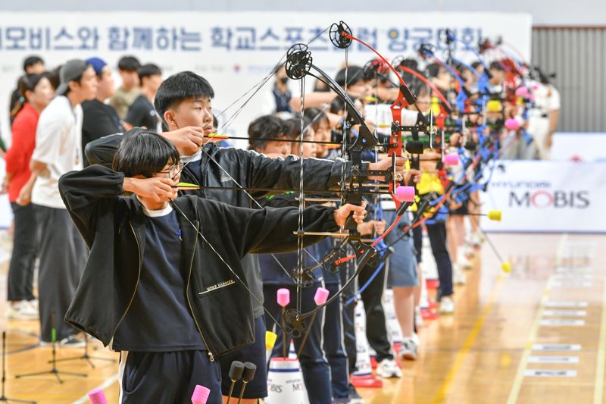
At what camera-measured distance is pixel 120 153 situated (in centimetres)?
528

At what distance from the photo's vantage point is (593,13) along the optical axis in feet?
81.6

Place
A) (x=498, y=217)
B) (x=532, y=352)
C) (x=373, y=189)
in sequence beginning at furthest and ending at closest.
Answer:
(x=532, y=352), (x=498, y=217), (x=373, y=189)

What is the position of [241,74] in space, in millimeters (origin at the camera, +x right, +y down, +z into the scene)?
(-748, -1542, 22622)

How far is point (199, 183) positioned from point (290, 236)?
0.76 m

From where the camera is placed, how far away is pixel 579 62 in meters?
25.3

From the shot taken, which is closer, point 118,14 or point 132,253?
point 132,253

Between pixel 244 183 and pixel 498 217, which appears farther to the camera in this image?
pixel 498 217

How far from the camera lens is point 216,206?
545cm

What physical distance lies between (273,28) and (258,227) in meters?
17.2

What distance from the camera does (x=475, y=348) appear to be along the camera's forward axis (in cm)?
1159

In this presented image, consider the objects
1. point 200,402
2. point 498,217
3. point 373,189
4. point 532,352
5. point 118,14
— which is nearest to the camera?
point 200,402

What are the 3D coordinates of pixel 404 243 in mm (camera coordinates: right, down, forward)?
(581, 238, 10653)

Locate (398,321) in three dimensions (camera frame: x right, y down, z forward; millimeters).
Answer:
(561, 700, 10929)

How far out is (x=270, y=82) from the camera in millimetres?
20444

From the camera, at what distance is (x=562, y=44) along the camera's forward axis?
25169 millimetres

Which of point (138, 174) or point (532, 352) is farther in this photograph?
point (532, 352)

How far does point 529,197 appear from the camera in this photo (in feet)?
71.0

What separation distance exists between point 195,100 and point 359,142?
2.09 ft

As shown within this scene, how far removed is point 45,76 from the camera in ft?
43.2

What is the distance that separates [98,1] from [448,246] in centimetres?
964

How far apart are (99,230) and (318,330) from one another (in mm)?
2802

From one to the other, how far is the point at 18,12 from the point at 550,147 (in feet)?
22.4
